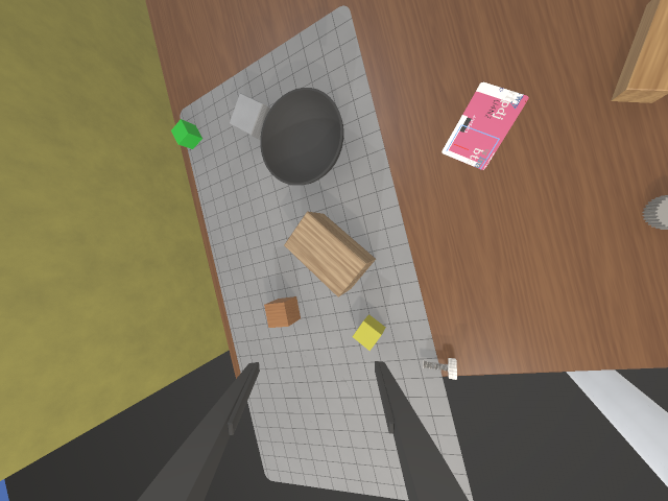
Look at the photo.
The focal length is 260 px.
- What's the range from the camera to the bowl at (302, 137)?
Options: 82.4 centimeters | 38.5 centimeters | 56.4 centimeters | 26.3 centimeters
- 38.5 centimeters
- Work out whether pixel (242, 297) or the block at (329, 253) is the more distant one.
Options: pixel (242, 297) | the block at (329, 253)
- pixel (242, 297)
- Compared with the bolt at (445, 366), is pixel (208, 126) farther from the camera?
Options: Yes | No
- Yes
